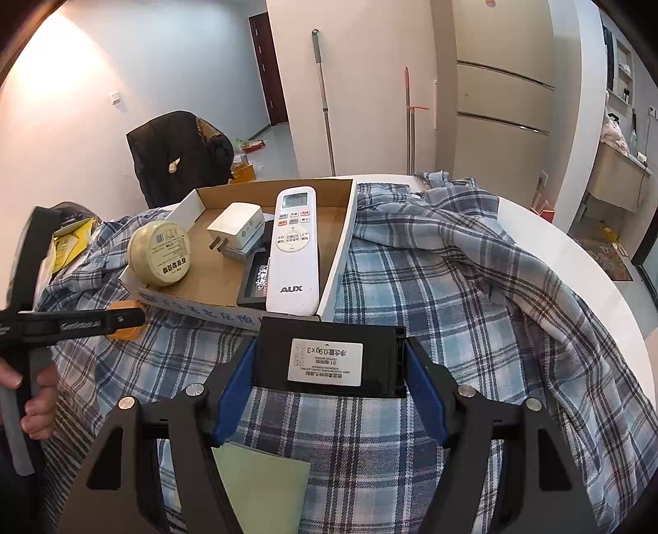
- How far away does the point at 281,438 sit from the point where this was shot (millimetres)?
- approx. 140 mm
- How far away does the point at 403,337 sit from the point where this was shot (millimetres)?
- approx. 107 mm
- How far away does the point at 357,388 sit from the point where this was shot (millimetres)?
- approx. 97 mm
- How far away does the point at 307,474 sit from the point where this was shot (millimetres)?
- approx. 114 mm
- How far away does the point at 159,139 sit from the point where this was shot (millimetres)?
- approx. 1055 mm
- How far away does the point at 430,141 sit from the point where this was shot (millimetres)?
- approx. 1328 mm
